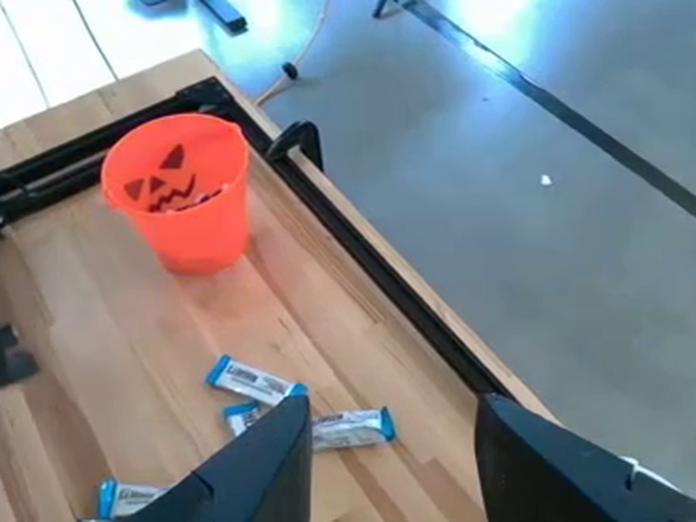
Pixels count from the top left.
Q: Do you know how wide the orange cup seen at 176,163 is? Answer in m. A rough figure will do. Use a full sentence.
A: Width-wise, the orange cup seen at 176,163 comes in at 0.14 m.
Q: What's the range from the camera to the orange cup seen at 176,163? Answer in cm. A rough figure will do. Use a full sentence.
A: From the viewpoint of this photo, the orange cup seen at 176,163 is 68 cm away.
